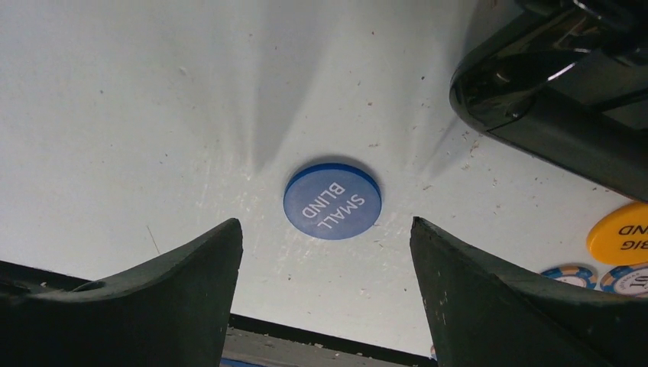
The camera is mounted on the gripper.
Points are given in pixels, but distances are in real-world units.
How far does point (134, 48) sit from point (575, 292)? Straight line: 15.1 cm.
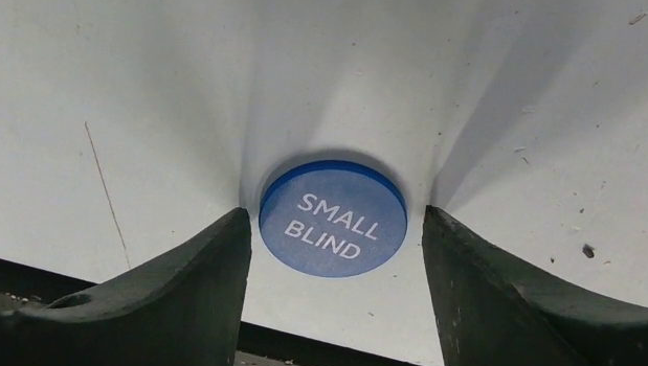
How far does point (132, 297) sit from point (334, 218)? Straight line: 7.7 cm.
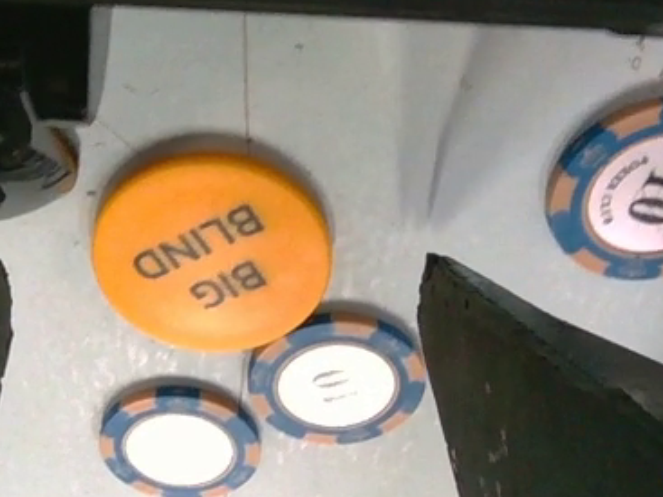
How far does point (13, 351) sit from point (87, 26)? Straight line: 11.8 cm.
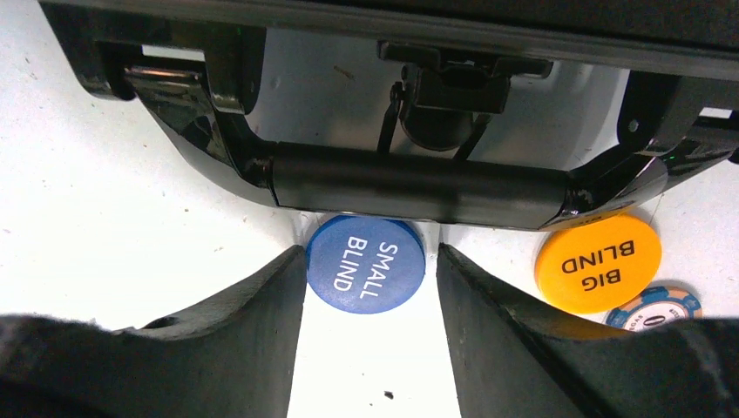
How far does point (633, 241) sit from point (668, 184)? Straight line: 5.3 cm.
